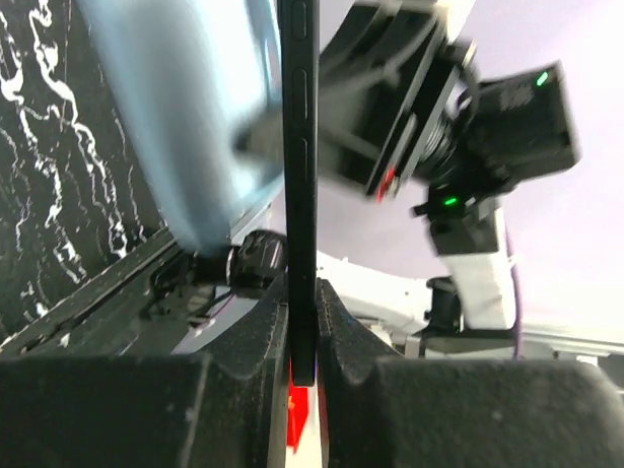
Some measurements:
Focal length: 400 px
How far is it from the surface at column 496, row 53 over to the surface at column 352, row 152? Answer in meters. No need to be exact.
My estimate is 0.51 meters.
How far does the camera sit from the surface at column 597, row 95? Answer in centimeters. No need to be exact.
58 centimeters from the camera.
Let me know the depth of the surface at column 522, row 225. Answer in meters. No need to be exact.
Close to 0.71 meters.
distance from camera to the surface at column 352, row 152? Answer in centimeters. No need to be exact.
Looks like 21 centimeters.
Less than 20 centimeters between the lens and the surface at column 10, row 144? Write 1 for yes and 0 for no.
0
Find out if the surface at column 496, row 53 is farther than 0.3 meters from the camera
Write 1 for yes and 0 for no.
1
